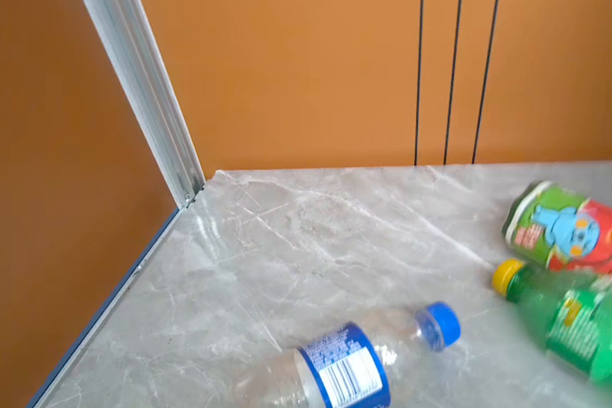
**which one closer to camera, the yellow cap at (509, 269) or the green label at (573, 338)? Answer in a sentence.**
Between the green label at (573, 338) and the yellow cap at (509, 269), the nearer to the camera turns out to be the green label.

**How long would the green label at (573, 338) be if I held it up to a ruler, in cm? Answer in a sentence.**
The actual length of the green label at (573, 338) is close to 4.5 centimetres.

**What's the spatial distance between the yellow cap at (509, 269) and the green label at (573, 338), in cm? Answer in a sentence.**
The yellow cap at (509, 269) and the green label at (573, 338) are 7.1 centimetres apart.

